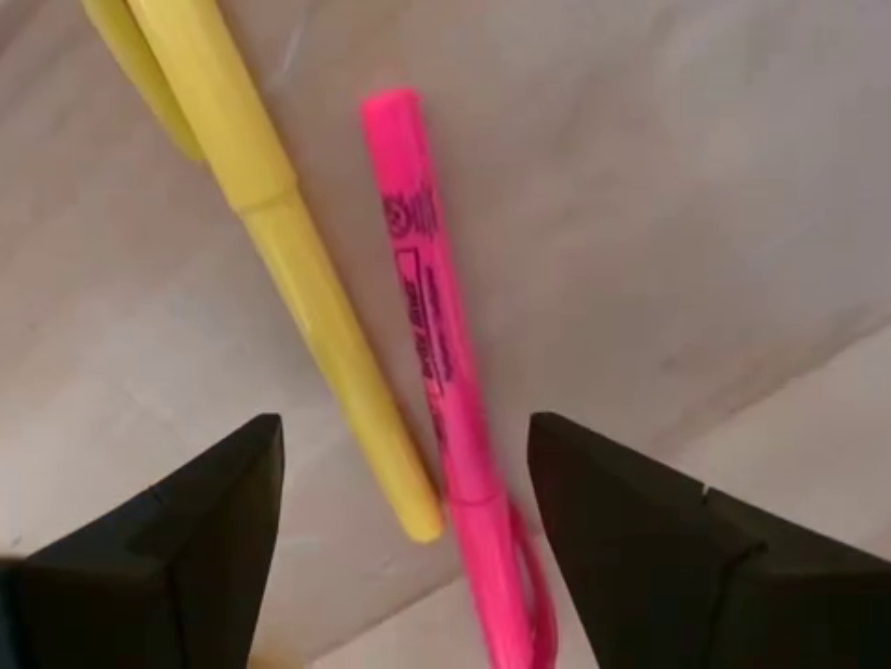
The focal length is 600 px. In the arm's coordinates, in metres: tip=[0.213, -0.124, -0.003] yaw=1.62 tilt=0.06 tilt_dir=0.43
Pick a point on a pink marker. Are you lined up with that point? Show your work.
Pink marker: pixel (487, 521)
Where the gripper would land: (410, 429)
Error right in the picture: about 0.015 m
Error up in the picture: about -0.019 m
Picture right, in the arm's axes = (cos(yaw), sin(yaw)) = (cos(1.62), sin(1.62)) = (-0.049, 0.999)
Picture up, in the arm's axes = (-sin(yaw), cos(yaw)) = (-0.999, -0.049)
Move = error right * picture right + error up * picture up = 0.015 * (-0.049, 0.999) + (-0.019) * (-0.999, -0.049) = (0.018, 0.016) m
New position = tip + move = (0.213, -0.124) + (0.018, 0.016) = (0.231, -0.108) m
Length of the move = sqrt(0.018^2 + 0.016^2) = 0.024 m
Lined up (within 0.02 m)? 0.024 >= 0.02, so no
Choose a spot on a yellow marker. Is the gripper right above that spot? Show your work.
Yellow marker: pixel (190, 75)
Where the gripper would land: (410, 429)
Error right in the picture: about -0.034 m
Error up in the picture: about 0.062 m
Picture right, in the arm's axes = (cos(yaw), sin(yaw)) = (cos(1.62), sin(1.62)) = (-0.049, 0.999)
Picture up, in the arm's axes = (-sin(yaw), cos(yaw)) = (-0.999, -0.049)
Move = error right * picture right + error up * picture up = -0.034 * (-0.049, 0.999) + 0.062 * (-0.999, -0.049) = (-0.060, -0.037) m
New position = tip + move = (0.213, -0.124) + (-0.060, -0.037) = (0.153, -0.161) m
Length of the move = sqrt((-0.060)^2 + (-0.037)^2) = 0.070 m
Lined up (within 0.02 m)? 0.070 >= 0.02, so no
